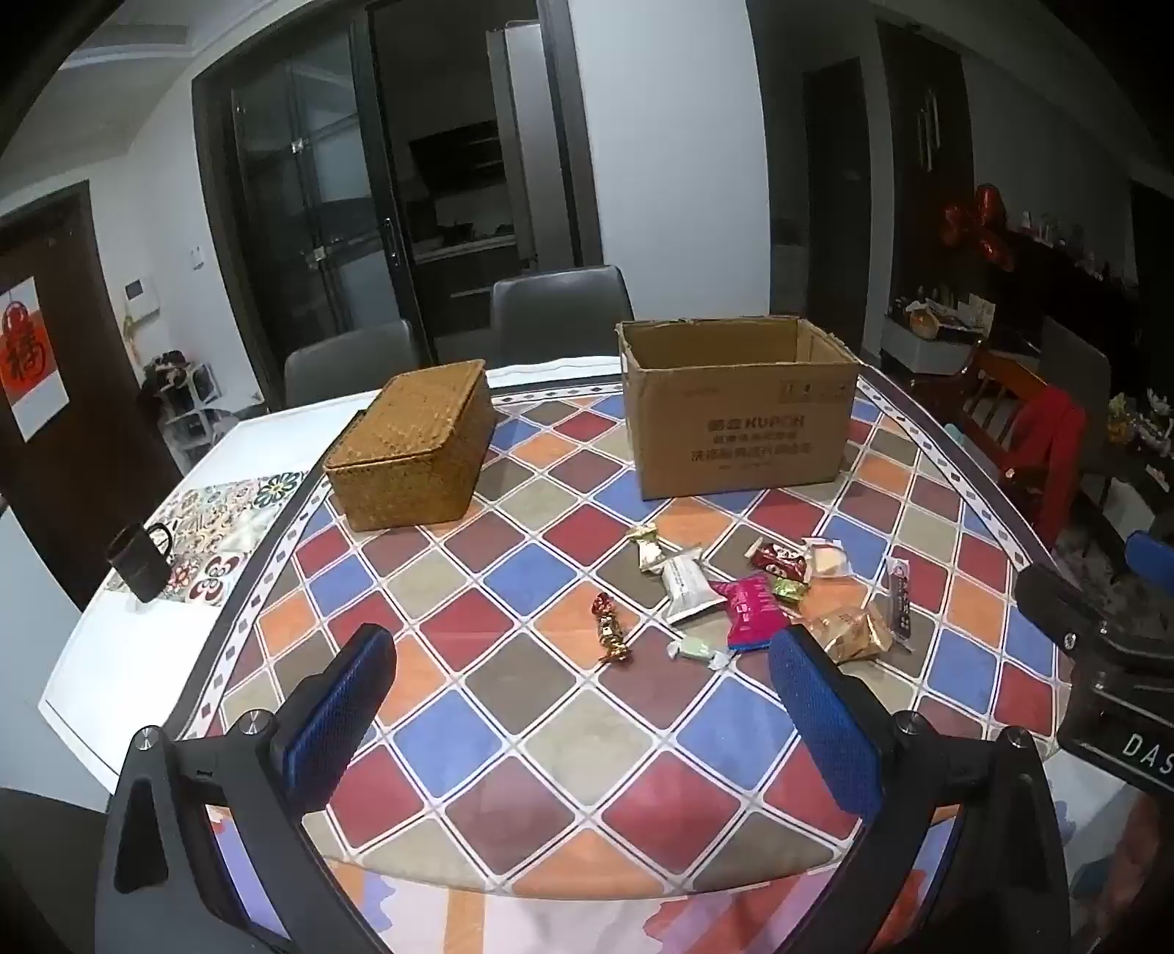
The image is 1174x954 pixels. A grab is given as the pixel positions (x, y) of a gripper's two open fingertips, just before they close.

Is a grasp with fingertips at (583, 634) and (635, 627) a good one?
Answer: Yes

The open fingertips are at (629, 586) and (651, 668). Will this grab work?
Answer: No

